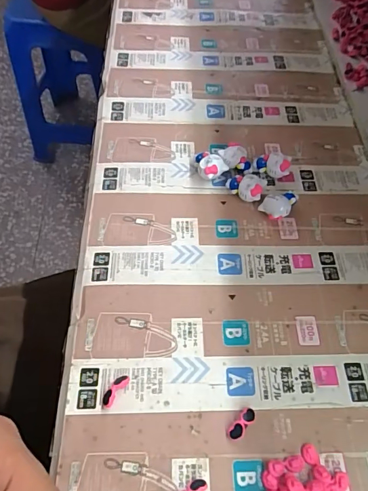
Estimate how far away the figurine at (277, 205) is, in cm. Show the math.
Endpoints: (257, 209), (297, 197)
True size ≈ 3.8 cm
Apparent size = √((297 − 257)² + (209 − 197)²) = 42 px
Focal length ≈ 400 px
Distance = focal length × true size / apparent size = 400 × 3.8 / 42 = 36.2 cm
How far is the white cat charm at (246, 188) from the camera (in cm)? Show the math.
Endpoints: (225, 185), (266, 185)
True size ≈ 3.7 cm
Apparent size = 266 − 225 = 41 px
Distance = focal length × true size / apparent size = 400 × 3.7 / 41 = 36.1 cm
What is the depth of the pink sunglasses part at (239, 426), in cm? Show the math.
Endpoints: (252, 409), (230, 439)
True size ≈ 2.5 cm
Apparent size = √((252 − 230)² + (439 − 409)²) = 37 px
Distance = focal length × true size / apparent size = 400 × 2.5 / 37 = 27.0 cm
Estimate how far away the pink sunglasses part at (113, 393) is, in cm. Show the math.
Endpoints: (127, 375), (102, 407)
True size ≈ 2.7 cm
Apparent size = √((127 − 102)² + (407 − 375)²) = 41 px
Distance = focal length × true size / apparent size = 400 × 2.7 / 41 = 26.3 cm
